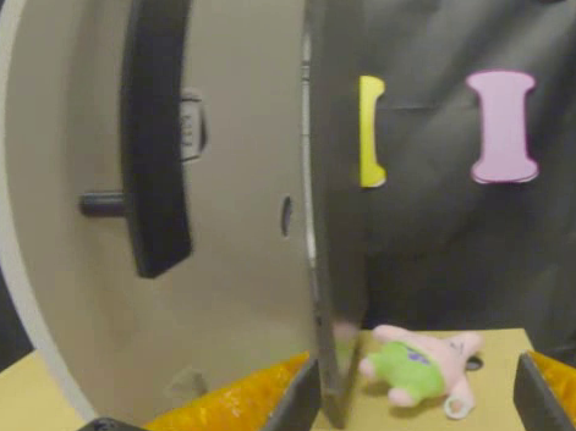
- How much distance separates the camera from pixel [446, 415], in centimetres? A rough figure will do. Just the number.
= 55
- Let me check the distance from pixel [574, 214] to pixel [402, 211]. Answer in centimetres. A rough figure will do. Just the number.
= 40
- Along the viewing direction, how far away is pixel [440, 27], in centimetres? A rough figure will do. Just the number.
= 75
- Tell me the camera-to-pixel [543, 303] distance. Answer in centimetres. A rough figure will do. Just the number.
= 77
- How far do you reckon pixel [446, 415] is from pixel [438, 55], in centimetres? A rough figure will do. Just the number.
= 85
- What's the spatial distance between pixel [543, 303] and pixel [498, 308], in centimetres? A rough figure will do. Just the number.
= 11
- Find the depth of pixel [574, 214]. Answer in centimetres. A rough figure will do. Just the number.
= 70
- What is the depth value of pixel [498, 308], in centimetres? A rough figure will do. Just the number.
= 83
